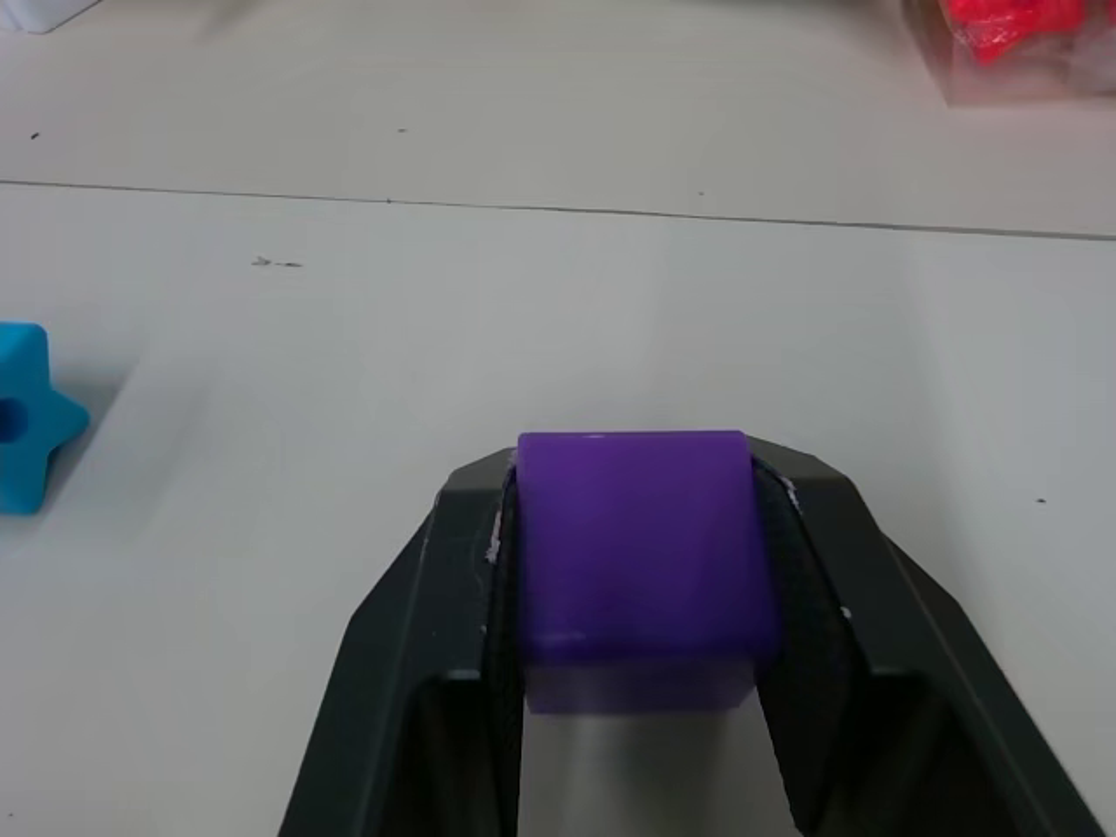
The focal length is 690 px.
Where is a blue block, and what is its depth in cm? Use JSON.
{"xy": [40, 419], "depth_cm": 11.8}
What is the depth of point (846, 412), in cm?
11.6
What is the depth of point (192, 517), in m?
0.11
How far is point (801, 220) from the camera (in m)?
0.15
